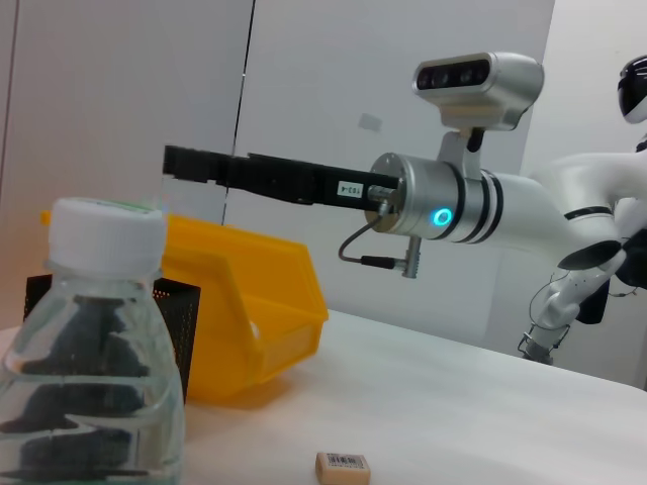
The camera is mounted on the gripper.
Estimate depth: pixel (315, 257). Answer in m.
around 0.881 meters
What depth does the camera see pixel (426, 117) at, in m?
around 0.820 meters
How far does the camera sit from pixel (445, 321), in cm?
around 83.9 centimeters
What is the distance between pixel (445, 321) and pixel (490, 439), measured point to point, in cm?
around 33.1 centimeters
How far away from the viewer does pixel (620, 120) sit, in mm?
around 2333 millimeters
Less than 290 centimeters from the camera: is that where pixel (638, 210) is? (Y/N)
Y
